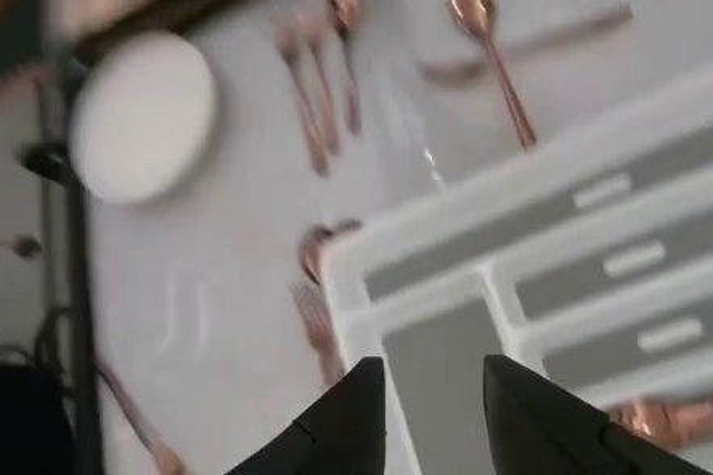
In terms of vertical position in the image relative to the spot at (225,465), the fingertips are further up.
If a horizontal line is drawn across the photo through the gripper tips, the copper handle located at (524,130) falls above it.
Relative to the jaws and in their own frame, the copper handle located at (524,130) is 10.1 centimeters right, 3.5 centimeters up and 36.6 centimeters forward.
